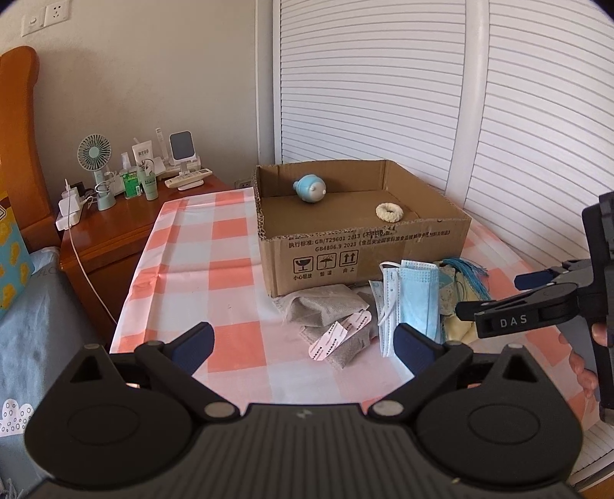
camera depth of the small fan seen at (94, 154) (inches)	22.6
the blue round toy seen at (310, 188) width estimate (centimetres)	4.8
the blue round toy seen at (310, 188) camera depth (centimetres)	45.0
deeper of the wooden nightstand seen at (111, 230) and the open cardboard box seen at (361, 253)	wooden nightstand
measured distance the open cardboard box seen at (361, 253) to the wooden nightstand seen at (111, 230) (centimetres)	56.4
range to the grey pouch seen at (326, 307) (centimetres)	26.7
